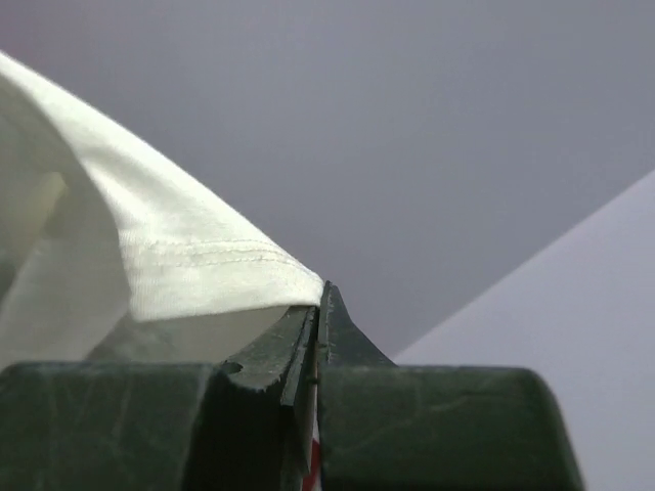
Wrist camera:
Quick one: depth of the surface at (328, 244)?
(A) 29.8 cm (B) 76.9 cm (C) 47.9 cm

B

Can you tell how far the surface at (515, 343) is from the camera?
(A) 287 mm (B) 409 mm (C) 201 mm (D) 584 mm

D

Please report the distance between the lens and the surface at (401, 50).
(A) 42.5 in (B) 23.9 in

B

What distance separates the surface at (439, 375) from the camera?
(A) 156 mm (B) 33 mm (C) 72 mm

B

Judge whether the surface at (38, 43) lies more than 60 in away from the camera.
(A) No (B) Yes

A

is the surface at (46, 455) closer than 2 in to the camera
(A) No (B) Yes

B

